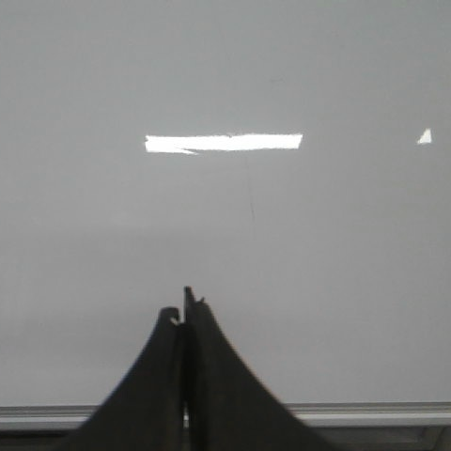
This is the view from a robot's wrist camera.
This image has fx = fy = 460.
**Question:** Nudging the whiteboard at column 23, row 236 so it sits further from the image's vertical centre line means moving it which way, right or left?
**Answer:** left

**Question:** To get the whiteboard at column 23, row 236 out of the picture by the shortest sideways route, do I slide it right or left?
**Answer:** left

